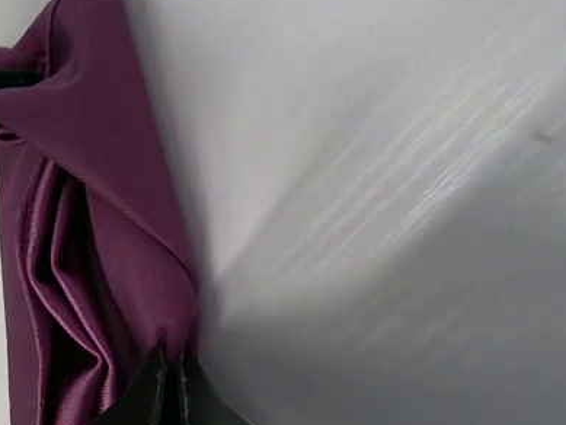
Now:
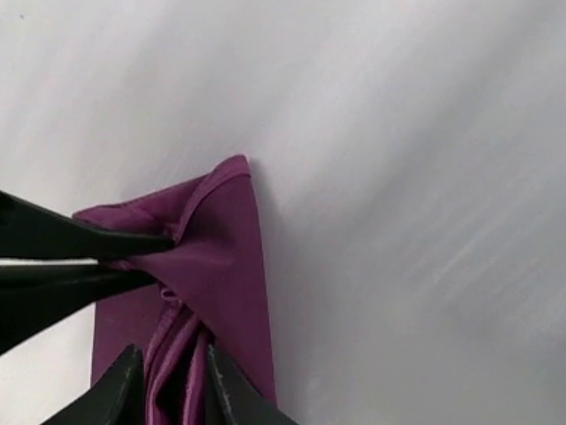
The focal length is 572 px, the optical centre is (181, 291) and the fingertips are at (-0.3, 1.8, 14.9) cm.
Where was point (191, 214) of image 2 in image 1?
[49, 34]
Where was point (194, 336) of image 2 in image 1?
[57, 188]
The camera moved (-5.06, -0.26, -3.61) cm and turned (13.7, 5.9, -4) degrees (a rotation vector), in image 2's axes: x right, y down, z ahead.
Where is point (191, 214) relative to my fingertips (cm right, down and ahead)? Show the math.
Same point in image 1: (49, 34)
Lens distortion: small
Corrected for the turn = (49, 34) rotated by (-13.7, -5.9, 4) degrees = (11, 171)
Disparity in x = 11 - 191 = -180 px
Pixels from centre = 11 - 181 = -170 px
Depth = (focal length * move right - pixels from centre * move ahead) / disparity = (572 * (-5.06) - (-170) * (-3.61)) / (-180) = (-2894.32 - 613.7) / (-180) = -3508.02 / (-180) = 19.5 cm
Right of the camera = (x - centre x) * depth / focal length = (191 - 181) * 19.5 / 572 = 0.3 cm
Down from the camera = (y - centre y) * depth / focal length = (214 - 291) * 19.5 / 572 = -2.6 cm
From the fingertips = (right, down, depth) - fingertips = (0.3, -2.6, 19.5) - (-0.3, 1.8, 14.9) = (0.6, -4.4, 4.6) cm
Between the fingers? no
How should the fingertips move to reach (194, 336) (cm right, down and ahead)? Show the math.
Same point in image 1: (57, 188)
Lens distortion: small
Corrected for the turn = (57, 188) rotated by (-13.7, -5.9, 4) degrees = (-1, 314)
Disparity in x = -1 - 194 = -195 px
Pixels from centre = -1 - 181 = -182 px
Depth = (focal length * move right - pixels from centre * move ahead) / disparity = (572 * (-5.06) - (-182) * (-3.61)) / (-195) = (-2894.32 - 657.02) / (-195) = -3551.34 / (-195) = 18.2 cm
Right of the camera = (x - centre x) * depth / focal length = (194 - 181) * 18.2 / 572 = 0.4 cm
Down from the camera = (y - centre y) * depth / focal length = (336 - 291) * 18.2 / 572 = 1.4 cm
From the fingertips = (right, down, depth) - fingertips = (0.4, 1.4, 18.2) - (-0.3, 1.8, 14.9) = (0.7, -0.4, 3.3) cm
Between the fingers? no
